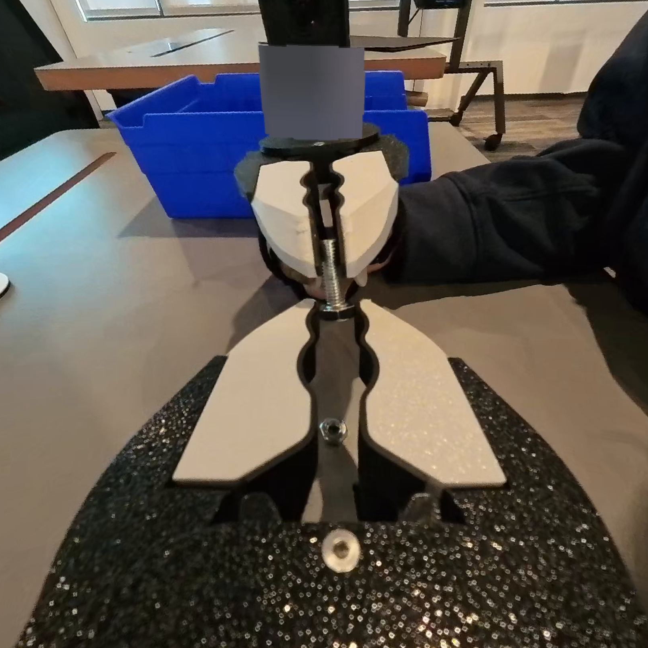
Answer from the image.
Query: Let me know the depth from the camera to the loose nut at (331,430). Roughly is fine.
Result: 7 inches
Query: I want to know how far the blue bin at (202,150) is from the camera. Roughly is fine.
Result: 12 inches
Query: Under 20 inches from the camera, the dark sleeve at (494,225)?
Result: Yes
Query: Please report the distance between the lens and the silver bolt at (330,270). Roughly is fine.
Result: 5 inches
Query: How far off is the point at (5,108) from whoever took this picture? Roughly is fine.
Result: 41 inches
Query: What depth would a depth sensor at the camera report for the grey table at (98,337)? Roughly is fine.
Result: 10 inches
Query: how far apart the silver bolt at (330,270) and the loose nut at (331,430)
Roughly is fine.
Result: 4 inches
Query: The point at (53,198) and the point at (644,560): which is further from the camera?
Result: The point at (53,198)
